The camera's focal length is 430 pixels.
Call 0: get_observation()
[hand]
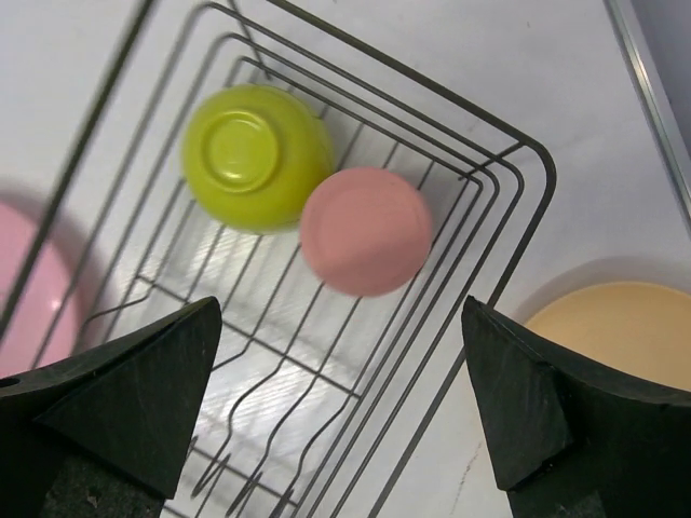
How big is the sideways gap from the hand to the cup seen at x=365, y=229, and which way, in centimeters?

1.0 to the right

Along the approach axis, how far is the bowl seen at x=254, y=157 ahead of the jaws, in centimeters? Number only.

13.7

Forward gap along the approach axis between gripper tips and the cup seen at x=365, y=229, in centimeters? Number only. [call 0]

5.2

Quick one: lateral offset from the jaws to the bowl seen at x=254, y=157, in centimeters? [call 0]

5.9 to the left

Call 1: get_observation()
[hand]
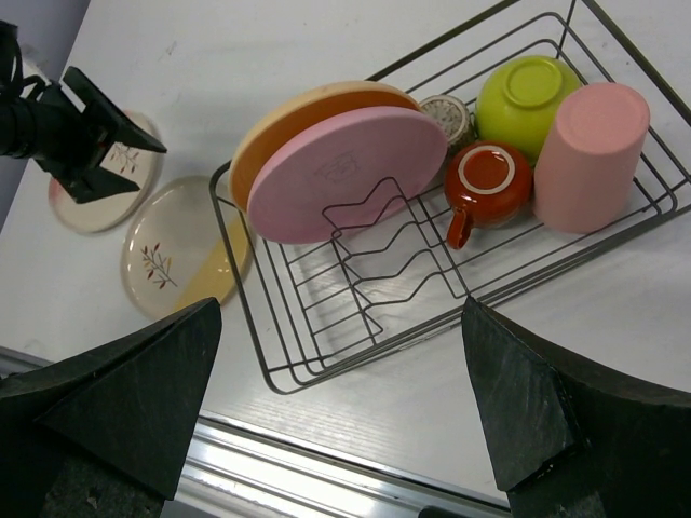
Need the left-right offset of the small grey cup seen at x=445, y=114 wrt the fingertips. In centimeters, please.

9.8 to the right

